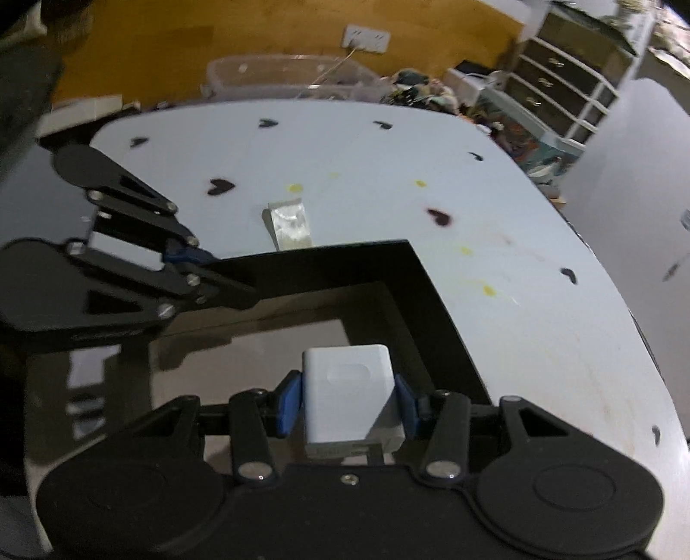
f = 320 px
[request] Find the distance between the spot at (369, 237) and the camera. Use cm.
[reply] 29.8 cm
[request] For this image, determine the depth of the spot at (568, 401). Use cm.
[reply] 24.4 cm
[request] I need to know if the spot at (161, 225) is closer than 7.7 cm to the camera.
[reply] No
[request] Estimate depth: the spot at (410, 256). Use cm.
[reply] 20.0 cm
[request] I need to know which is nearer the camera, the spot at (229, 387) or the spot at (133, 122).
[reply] The spot at (229, 387)
